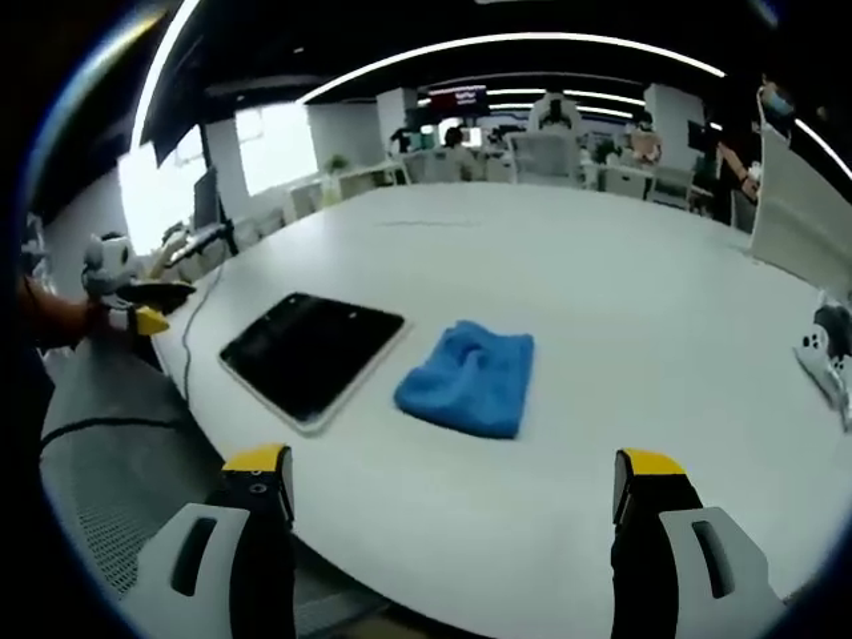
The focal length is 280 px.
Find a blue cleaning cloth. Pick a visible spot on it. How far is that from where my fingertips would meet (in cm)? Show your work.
Where the fingertips would meet: pixel (463, 440), depth ~ 12.8 cm
Blue cleaning cloth: pixel (469, 389), depth ~ 20.4 cm
Forward = object depth - fingertip depth = 20.4 - 12.8 = 7.6 cm
Right of the fingertips ~ 1.1 cm
Down from the fingertips ~ -0.9 cm
Straight-line distance = sqrt(forward**2 + right**2 + down**2) = sqrt(7.6**2 + 1.1**2 + (-0.9)**2) = 7.7 cm
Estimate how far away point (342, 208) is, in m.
0.95
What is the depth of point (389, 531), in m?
0.14
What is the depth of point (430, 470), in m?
0.17
